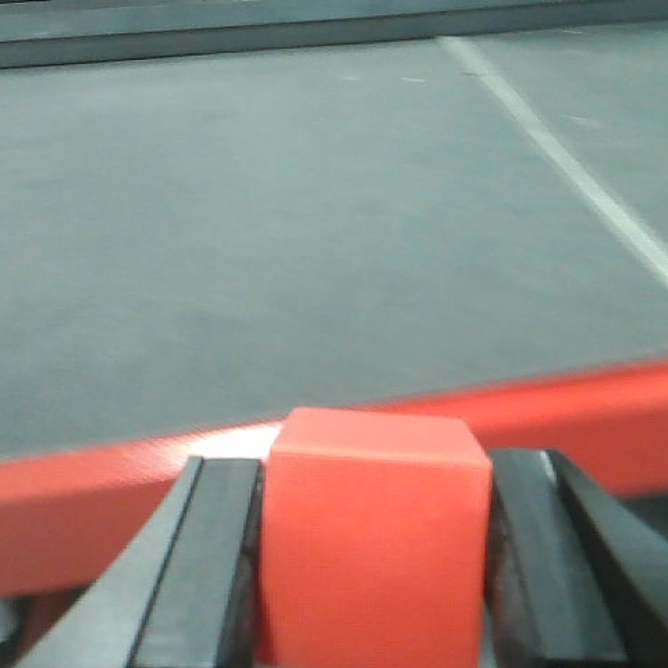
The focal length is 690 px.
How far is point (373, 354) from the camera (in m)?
0.51
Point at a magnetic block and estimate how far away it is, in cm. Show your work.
Position in the image: (376, 529)
Endpoints: (262, 535), (484, 547)
Size in pixels = sqrt((484 - 262)^2 + (547 - 535)^2) = 222 px
True size: about 3.0 cm
Depth = focal length * true size / size in pixels = 690 * 3.0 / 222 = 9.3 cm
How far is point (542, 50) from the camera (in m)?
1.07
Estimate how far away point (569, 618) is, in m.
0.07
